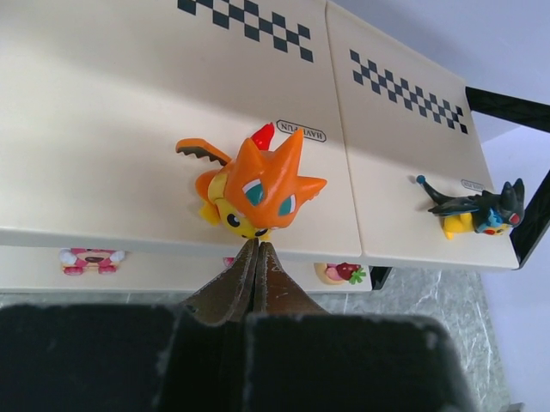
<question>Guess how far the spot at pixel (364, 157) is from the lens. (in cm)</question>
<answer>About 26.8cm.</answer>
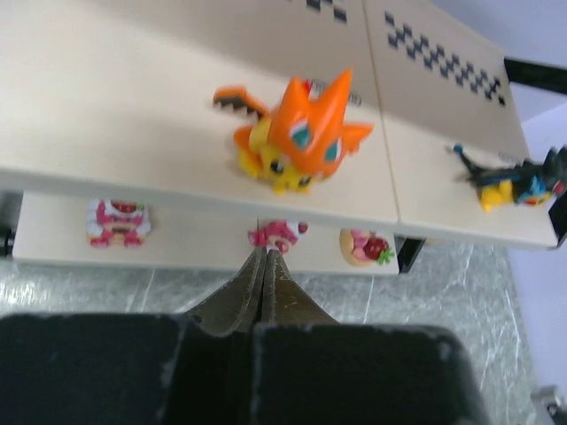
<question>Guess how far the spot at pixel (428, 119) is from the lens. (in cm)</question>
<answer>About 28.7cm.</answer>
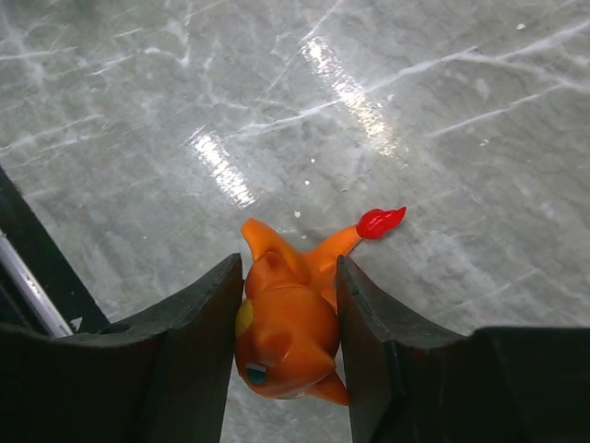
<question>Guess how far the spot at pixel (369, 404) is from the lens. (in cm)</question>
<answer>About 7.6cm.</answer>
